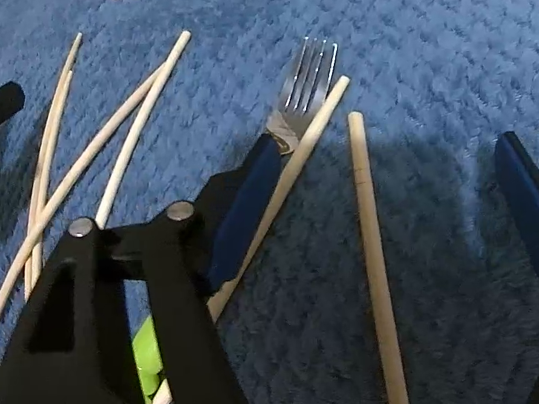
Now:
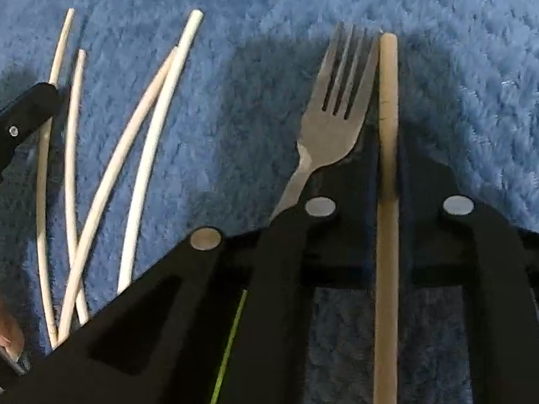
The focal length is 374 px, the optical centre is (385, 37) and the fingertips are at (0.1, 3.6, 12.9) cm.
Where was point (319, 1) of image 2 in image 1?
[286, 23]
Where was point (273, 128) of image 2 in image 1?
[239, 118]
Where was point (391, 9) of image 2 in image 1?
[343, 27]
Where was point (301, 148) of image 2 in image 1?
[263, 133]
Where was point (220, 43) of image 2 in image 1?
[203, 55]
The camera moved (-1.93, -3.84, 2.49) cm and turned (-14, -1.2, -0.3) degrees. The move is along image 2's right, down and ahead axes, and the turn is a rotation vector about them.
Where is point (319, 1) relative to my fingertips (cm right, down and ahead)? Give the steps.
Match in image 1: (286, 23)
Lens distortion: small
With the camera's turn undone = (286, 23) rotated by (14, 1.2, 0.3) degrees = (291, -71)
Parallax in y = -71 − 1 = -72 px
Pixels from centre = -71 − 37 = -108 px
Depth = (focal length × move down − pixels from centre × move ahead) / parallax = (374 × (-3.84) − (-108) × 2.49) / (-72) = (-1436.16 − (-268.92)) / (-72) = -1167.24 / (-72) = 16.2 cm
Right of the camera = (x − centre x) × depth / focal length = (319 − 385) × 16.2 / 374 = -2.9 cm
Down from the camera = (y − centre y) × depth / focal length = (1 − 37) × 16.2 / 374 = -1.6 cm
Offset = (right, down, depth) − fingertips = (-2.9, -1.6, 16.2) − (0.1, 3.6, 12.9) = (-3.0, -5.2, 3.3) cm
Would the fingertips close on that exact spot? no
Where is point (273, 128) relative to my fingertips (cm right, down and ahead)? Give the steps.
Match in image 1: (239, 118)
Lens distortion: significant, but it mostly cancels in the depth
With the camera's turn undone = (239, 118) rotated by (14, 1.2, 0.3) degrees = (251, 24)
Parallax in y = 24 − 128 = -104 px
Pixels from centre = 24 − 37 = -13 px
Depth = (focal length × move down − pixels from centre × move ahead) / parallax = (374 × (-3.84) − (-13) × 2.49) / (-104) = (-1436.16 − (-32.37)) / (-104) = -1403.79 / (-104) = 13.5 cm
Right of the camera ≈ -4.3 cm
Down from the camera ≈ 3.5 cm
Offset = (right, down, depth) − fingertips = (-4.3, 3.5, 13.5) − (0.1, 3.6, 12.9) = (-4.4, -0.1, 0.6) cm
Would the fingertips close on that exact spot? maybe
